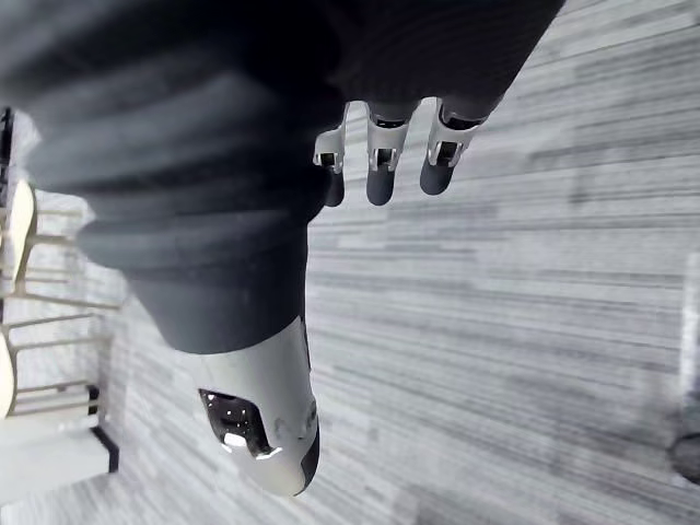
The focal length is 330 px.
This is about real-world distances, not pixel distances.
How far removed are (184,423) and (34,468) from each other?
864 mm

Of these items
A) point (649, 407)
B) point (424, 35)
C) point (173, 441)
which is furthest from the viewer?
point (173, 441)

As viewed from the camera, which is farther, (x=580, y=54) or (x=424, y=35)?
(x=580, y=54)

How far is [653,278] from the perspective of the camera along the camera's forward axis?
46.7 centimetres

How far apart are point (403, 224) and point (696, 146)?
0.462 m

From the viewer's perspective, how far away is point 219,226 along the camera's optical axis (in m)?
0.050

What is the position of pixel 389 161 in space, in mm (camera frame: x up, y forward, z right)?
(56, 163, 24)

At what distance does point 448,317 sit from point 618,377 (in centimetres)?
26.8

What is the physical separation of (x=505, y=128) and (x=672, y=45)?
0.786 ft

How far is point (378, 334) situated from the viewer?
0.760m

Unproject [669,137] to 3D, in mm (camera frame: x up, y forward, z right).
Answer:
(195, 464, 468)

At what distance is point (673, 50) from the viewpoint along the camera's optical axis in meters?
0.462

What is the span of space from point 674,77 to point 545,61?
7.40 inches

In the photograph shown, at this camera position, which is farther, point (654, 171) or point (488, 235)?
point (488, 235)

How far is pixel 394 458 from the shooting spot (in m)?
0.711

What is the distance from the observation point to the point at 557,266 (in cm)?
54.4

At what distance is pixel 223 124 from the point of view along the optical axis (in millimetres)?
44

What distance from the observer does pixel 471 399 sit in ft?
2.019

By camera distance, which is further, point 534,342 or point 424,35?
point 534,342

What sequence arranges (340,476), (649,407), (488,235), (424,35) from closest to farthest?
1. (424,35)
2. (649,407)
3. (488,235)
4. (340,476)

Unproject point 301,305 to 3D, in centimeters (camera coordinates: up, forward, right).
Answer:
(-0.7, 6.8, -0.8)

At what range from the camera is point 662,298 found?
460 mm

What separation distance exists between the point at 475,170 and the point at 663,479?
0.554 meters
